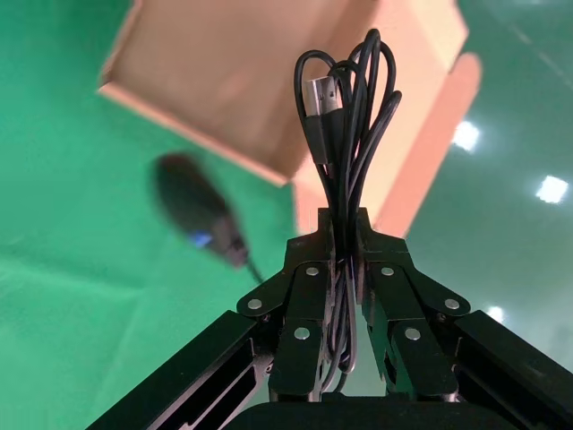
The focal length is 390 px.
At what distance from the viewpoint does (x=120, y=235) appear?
38.9cm

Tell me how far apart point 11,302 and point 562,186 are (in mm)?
824

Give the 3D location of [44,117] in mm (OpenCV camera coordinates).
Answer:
(-202, -81, 344)

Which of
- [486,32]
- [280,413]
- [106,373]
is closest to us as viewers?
[280,413]

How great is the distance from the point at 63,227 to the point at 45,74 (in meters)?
0.131

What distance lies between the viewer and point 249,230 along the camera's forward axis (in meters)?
0.438

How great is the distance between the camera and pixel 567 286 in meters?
0.753

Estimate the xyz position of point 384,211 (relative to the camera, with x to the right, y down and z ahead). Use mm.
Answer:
(132, -4, 517)

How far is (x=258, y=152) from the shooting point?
415mm

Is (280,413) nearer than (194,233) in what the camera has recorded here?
Yes

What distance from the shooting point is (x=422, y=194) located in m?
0.532

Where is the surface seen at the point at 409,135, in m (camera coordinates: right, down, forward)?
(0.163, -0.104, 0.504)

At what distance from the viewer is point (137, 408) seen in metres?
0.073

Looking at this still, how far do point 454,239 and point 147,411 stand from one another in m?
0.589

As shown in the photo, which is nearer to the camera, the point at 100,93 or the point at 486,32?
the point at 100,93

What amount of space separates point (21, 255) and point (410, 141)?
1.458 ft

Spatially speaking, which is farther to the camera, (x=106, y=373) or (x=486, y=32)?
(x=486, y=32)

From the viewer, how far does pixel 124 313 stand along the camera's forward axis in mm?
406

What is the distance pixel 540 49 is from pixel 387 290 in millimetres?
660

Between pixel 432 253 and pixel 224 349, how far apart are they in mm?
543

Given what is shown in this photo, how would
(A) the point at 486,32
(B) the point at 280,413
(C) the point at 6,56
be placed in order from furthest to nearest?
(A) the point at 486,32 → (C) the point at 6,56 → (B) the point at 280,413

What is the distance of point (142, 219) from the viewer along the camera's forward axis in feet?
1.289

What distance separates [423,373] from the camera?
0.074 meters
